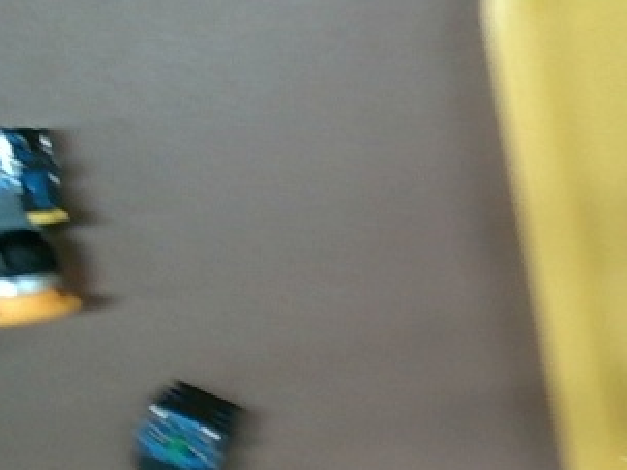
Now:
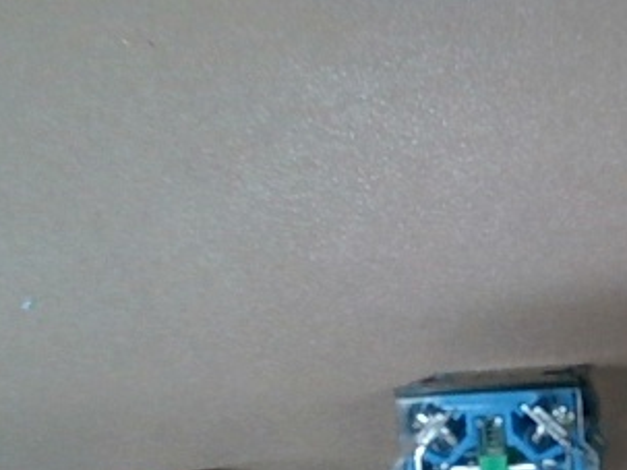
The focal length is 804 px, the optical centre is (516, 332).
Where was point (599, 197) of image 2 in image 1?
[33, 46]
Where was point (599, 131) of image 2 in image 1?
[27, 13]
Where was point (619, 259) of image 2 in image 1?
[48, 77]
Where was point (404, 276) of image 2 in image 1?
out of view
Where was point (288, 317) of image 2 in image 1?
out of view
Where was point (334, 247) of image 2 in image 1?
out of view
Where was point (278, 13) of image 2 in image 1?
out of view
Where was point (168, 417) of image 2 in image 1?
out of view
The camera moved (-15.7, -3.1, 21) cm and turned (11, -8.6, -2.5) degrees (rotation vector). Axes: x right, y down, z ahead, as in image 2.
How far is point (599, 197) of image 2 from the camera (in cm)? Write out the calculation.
In image 1: (33, 46)
Lens distortion: too large to triangulate
Estimated depth ≈ 15.6 cm
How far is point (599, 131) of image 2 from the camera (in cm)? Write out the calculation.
In image 1: (27, 13)
Lens distortion: too large to triangulate
Estimated depth ≈ 15.5 cm
